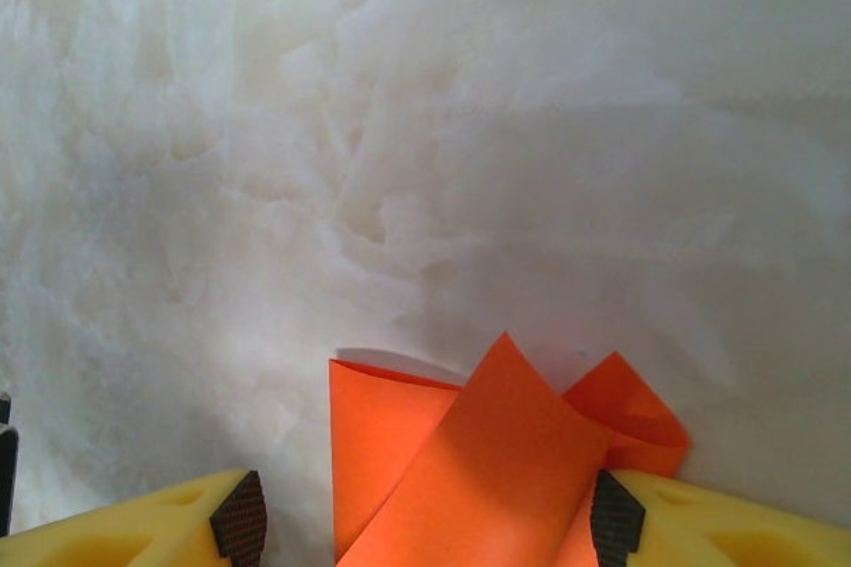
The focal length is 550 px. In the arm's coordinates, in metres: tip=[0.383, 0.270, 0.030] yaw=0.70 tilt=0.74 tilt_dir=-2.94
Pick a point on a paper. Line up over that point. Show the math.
Paper: at (462, 493)
Where the gripper would land: (475, 468)
Error right in the image ≈ -0.002 m
Error up in the image ≈ -0.006 m
Image right, in the arm's axes = (cos(yaw), sin(yaw)) = (cos(0.70), sin(0.70)) = (0.765, 0.644)
Image up, in the arm's axes = (-sin(yaw), cos(yaw)) = (-0.644, 0.765)
Move = error right × image right + error up × image up = -0.002 × (0.765, 0.644) + (-0.006) × (-0.644, 0.765) = (0.002, -0.006) m
Target = tip + move = (0.383, 0.270) + (0.002, -0.006) = (0.385, 0.264) m
Distance to move = √(0.002² + (-0.006)²) = 0.006 m
Lined up to begin with (within 0.02 m)? 0.006 < 0.02, so yes
